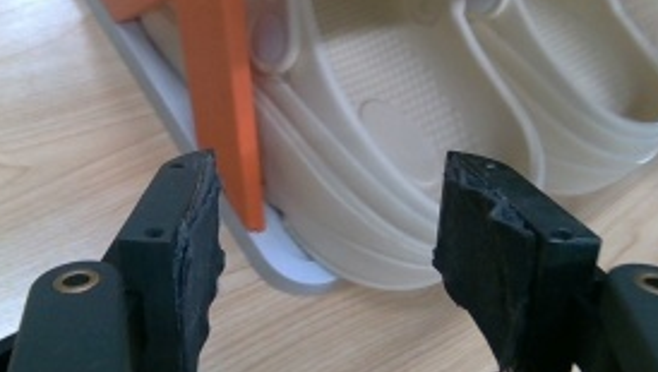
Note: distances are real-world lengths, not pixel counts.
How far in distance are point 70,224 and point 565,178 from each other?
0.659 feet

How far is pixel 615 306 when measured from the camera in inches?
2.76

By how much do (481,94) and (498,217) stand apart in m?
0.125

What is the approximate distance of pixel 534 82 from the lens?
22.3cm

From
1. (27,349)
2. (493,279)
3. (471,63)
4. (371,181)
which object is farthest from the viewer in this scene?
(471,63)

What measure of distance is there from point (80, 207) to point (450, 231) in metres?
0.136

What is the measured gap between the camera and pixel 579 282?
0.078m

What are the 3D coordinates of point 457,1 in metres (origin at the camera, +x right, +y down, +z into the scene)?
(0.048, -0.071, 0.204)

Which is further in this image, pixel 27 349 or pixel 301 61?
pixel 301 61

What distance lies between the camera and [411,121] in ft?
0.666

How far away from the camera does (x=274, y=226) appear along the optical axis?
0.638 feet

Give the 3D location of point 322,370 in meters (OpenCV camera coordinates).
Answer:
(-0.003, 0.066, 0.187)

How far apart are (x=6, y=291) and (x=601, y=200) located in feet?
0.938

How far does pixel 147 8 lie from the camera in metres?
0.185

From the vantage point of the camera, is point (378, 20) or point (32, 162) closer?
point (32, 162)

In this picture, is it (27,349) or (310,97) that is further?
(310,97)

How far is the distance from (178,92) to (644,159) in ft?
0.652

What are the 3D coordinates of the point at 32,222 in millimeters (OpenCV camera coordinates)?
(-102, 12, 171)

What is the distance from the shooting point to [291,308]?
0.193 metres

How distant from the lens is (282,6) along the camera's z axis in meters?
0.160

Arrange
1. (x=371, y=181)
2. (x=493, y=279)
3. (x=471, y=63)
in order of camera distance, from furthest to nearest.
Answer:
1. (x=471, y=63)
2. (x=371, y=181)
3. (x=493, y=279)

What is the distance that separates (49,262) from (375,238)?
4.28 inches

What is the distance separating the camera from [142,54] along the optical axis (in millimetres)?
209
